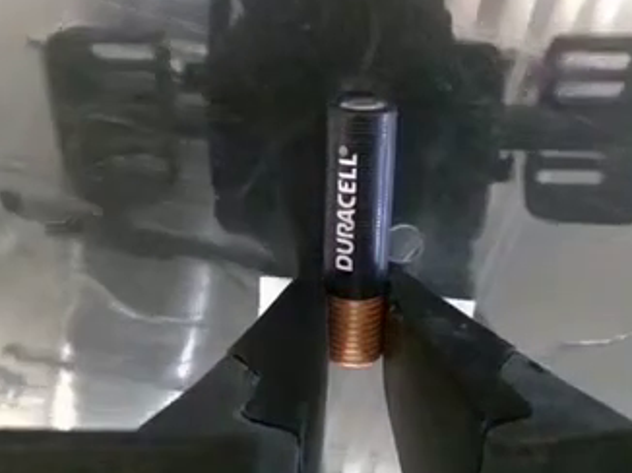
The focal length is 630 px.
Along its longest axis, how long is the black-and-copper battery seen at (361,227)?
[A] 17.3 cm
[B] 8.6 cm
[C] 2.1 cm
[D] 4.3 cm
D
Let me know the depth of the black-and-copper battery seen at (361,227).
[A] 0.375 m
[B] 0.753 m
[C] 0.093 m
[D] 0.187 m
C
